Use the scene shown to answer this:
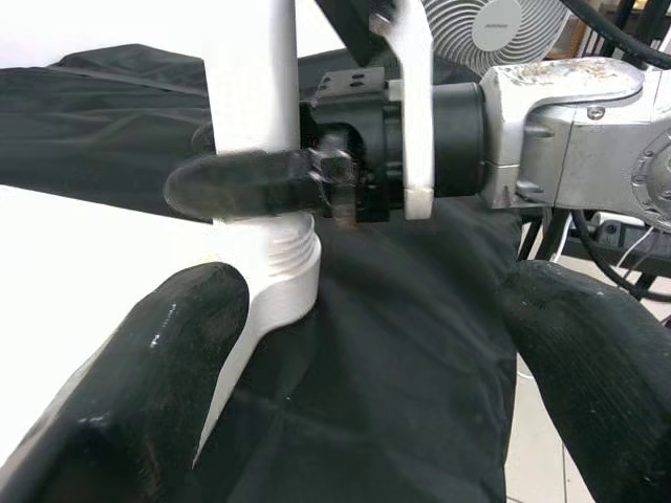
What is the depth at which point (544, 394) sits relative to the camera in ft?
0.264

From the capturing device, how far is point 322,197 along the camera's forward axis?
13.8cm

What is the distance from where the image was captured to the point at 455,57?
514mm

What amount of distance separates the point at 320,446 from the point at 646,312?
0.117 metres

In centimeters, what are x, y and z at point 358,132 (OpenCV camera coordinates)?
(0.6, -4.1, 14.7)

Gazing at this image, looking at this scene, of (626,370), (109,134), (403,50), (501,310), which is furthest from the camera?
(109,134)

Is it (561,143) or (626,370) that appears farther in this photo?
(561,143)

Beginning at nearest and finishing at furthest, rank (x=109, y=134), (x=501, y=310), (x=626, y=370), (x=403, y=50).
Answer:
(x=626, y=370), (x=501, y=310), (x=403, y=50), (x=109, y=134)

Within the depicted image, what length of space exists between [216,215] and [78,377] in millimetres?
92

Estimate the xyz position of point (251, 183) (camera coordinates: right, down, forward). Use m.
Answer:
(-0.028, -0.021, 0.135)

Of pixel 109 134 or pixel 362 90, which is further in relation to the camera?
pixel 109 134

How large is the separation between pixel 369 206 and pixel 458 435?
0.091m

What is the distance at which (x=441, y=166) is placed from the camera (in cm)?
15.2

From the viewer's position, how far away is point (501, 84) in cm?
14.6

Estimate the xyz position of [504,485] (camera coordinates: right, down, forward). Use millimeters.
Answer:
(56, 80, 143)

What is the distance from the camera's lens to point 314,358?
0.182 metres

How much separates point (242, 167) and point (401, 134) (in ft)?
0.179

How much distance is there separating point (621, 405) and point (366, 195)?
106mm

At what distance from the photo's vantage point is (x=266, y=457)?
0.147m

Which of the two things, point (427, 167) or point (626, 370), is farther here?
point (427, 167)

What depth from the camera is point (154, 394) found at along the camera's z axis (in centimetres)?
5.9

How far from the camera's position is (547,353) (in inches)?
3.06

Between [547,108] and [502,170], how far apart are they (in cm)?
2.5
